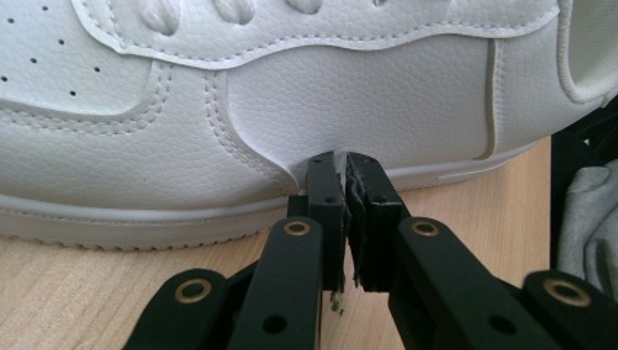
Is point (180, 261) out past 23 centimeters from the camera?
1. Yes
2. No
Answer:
2
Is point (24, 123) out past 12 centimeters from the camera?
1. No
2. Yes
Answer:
1
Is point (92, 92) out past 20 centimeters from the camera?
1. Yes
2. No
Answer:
2
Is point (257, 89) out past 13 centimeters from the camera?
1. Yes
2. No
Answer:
2
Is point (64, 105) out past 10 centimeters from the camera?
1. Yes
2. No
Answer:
2
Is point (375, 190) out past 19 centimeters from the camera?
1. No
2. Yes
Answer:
1
